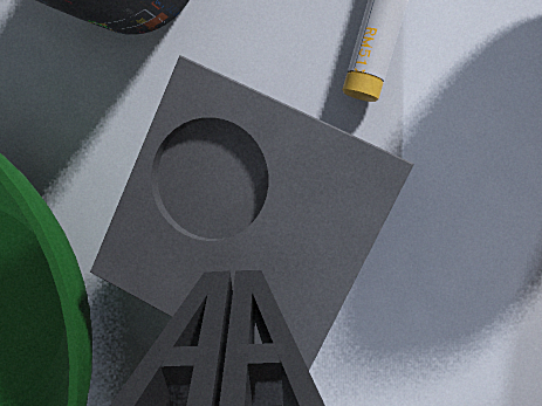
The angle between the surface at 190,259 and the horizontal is 0 degrees.
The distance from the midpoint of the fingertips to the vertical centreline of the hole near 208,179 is 1.2in.
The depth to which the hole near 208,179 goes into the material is 0.2in.
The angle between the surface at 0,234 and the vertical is 90 degrees.
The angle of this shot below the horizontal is 77 degrees.
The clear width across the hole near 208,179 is 1.5in.
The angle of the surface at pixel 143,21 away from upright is 5 degrees.
